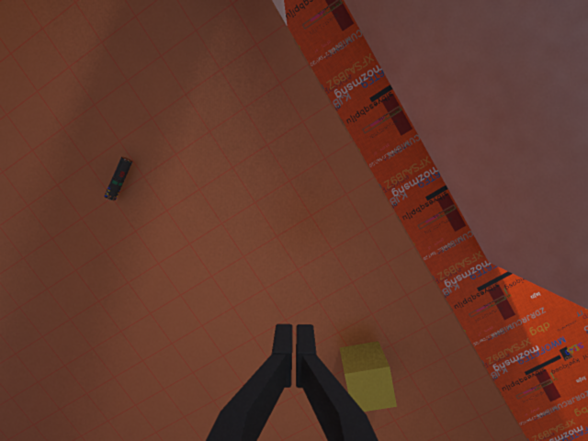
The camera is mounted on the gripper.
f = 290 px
Which side of the fingers is the spot at pixel (433, 288) on, and how far over?
Right 14.1 cm.

In order to align with the block, should the arm translate left or right?
Right.

In the left-right direction, how far is the spot at pixel (9, 114) from the fingers?
Left 28.4 cm.

What distance along the pointing axis separates the jaws from the spot at pixel (433, 288)?
13.3 cm.

The battery: lateral and vertical shift needed to align the TCP?
Left 17.3 cm and up 9.1 cm.

In this image, how far are the gripper's fingertips from the spot at pixel (230, 319)?
16.7 cm.

How far does the camera sit from the block?
27.2 cm.

For the block, give the up-or-down offset from the gripper's boresight in the wrist image.
Down 9.1 cm.

